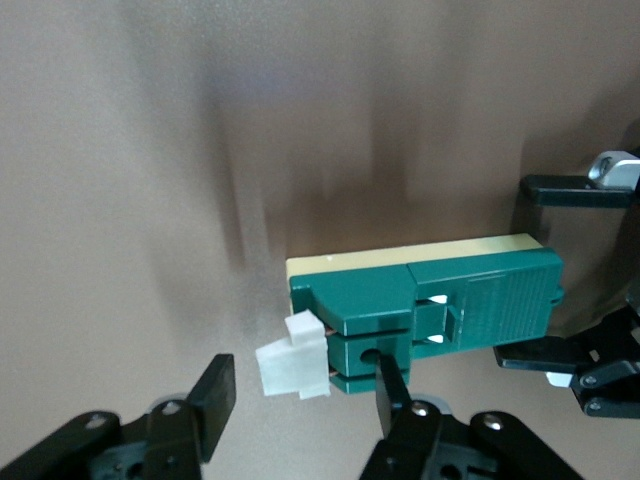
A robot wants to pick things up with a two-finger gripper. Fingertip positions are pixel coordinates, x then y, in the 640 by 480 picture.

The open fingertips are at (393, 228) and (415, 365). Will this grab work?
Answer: Yes

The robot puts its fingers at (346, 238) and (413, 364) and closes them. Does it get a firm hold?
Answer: Yes

